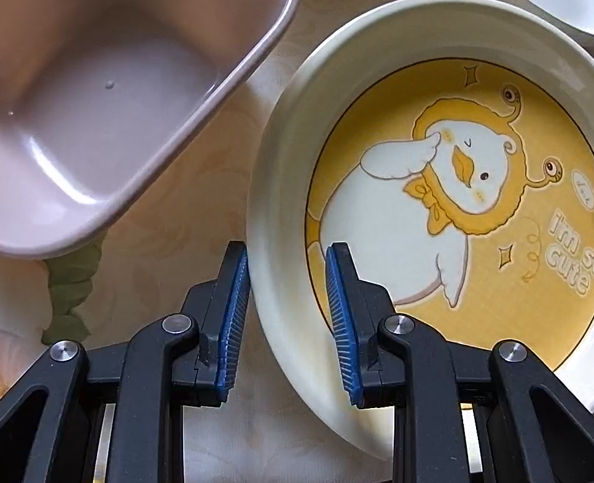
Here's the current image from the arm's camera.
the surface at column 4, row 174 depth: 11.7 cm.
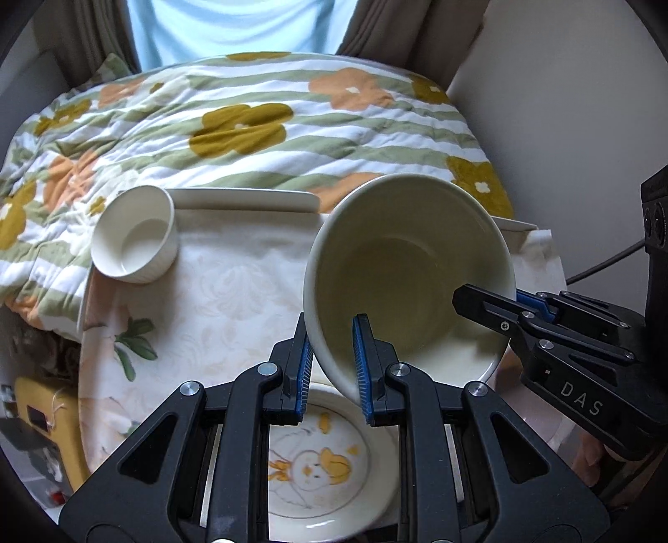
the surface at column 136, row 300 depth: 22.2 cm.
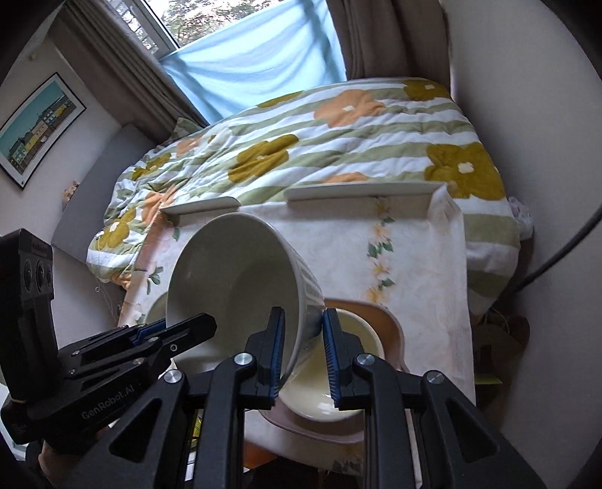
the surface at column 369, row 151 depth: 65.1 cm.
